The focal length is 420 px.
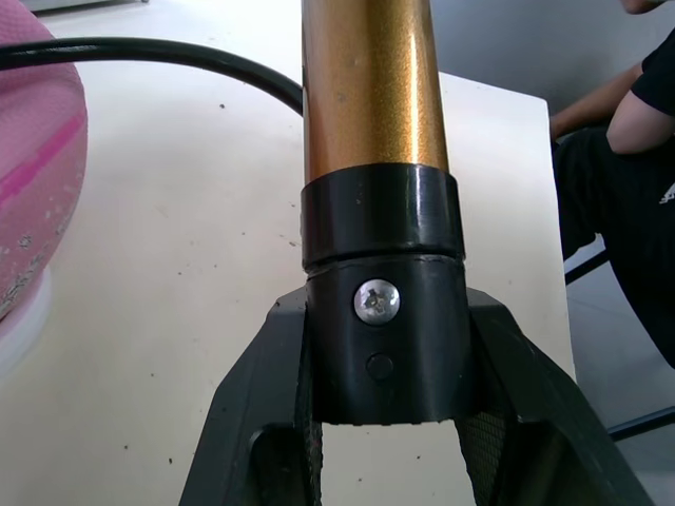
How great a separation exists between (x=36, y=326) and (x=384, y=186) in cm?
15.7

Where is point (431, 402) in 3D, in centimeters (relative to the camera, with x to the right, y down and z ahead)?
(1.4, 2.3, 6.5)

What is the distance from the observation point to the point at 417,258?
0.070m

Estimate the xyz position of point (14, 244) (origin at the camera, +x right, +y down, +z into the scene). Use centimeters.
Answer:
(-9.8, -0.3, 12.4)

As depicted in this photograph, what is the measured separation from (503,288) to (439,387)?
172 mm

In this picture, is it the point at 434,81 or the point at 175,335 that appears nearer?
the point at 434,81

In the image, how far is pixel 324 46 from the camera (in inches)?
3.22

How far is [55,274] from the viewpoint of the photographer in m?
0.179

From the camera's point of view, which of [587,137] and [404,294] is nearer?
[404,294]

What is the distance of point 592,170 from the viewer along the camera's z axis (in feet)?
2.696

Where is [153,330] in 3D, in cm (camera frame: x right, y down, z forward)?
(-7.4, 3.1, 16.6)

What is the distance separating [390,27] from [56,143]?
11.1 centimetres

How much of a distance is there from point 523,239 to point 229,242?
0.178m

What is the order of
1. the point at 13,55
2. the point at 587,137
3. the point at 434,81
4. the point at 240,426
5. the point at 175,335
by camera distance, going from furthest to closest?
the point at 587,137 > the point at 175,335 > the point at 13,55 > the point at 434,81 > the point at 240,426

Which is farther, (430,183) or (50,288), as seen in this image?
(50,288)

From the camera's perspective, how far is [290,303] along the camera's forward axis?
84mm

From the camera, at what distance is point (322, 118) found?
0.080 m

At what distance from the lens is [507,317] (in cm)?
7.6

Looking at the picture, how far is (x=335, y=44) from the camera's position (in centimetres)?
8.0

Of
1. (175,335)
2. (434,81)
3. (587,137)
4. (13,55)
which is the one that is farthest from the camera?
(587,137)

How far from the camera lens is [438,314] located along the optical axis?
69 mm

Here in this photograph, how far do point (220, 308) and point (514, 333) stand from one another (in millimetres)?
135

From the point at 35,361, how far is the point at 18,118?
0.278 ft
